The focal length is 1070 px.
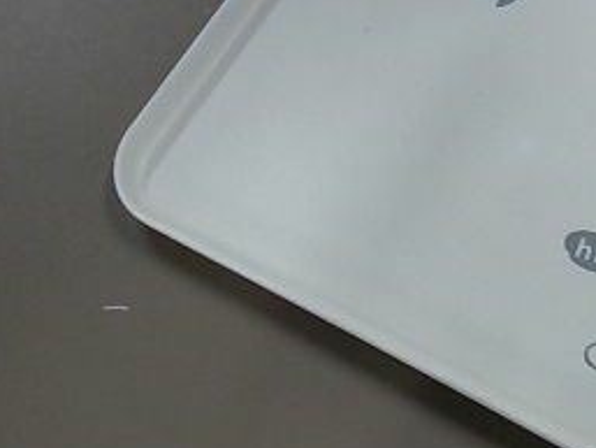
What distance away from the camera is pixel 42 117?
50.8cm

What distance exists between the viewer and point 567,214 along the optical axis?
43.0cm

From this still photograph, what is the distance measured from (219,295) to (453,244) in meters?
0.099

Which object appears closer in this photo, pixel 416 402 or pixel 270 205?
pixel 416 402

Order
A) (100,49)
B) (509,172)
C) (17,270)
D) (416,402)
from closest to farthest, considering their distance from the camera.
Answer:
(416,402)
(509,172)
(17,270)
(100,49)

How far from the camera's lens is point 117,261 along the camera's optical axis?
1.526 ft

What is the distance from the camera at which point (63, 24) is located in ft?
1.743

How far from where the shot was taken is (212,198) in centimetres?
46.7

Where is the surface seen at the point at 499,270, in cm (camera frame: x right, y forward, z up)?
(8.1, 42.5, -1.8)

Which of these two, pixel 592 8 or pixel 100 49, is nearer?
pixel 592 8

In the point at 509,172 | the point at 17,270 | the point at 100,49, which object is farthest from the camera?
the point at 100,49

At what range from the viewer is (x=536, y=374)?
40.2cm

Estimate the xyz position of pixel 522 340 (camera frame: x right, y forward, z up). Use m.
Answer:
(0.087, 0.409, -0.045)

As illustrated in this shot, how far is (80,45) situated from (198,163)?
0.095m

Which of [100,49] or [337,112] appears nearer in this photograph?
[337,112]

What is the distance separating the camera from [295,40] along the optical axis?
496 mm

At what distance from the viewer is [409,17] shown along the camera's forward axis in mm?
489

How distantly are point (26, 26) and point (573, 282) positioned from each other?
29.2 centimetres

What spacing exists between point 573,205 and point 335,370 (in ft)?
0.386

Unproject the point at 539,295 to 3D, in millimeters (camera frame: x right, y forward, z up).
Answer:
(95, 416, -28)

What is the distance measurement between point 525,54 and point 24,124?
231 mm

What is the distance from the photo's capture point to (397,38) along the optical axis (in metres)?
0.485

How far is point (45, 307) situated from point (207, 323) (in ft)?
0.239
